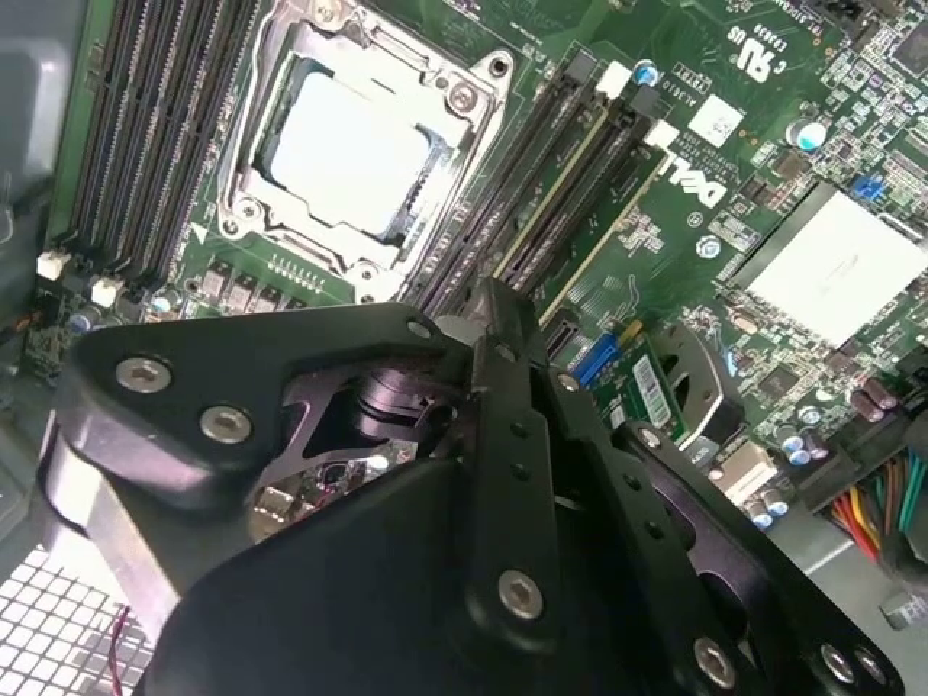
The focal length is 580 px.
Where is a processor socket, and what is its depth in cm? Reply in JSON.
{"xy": [363, 129], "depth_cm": 18.1}
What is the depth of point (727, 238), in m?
0.20
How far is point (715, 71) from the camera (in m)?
0.17
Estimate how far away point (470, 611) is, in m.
0.06
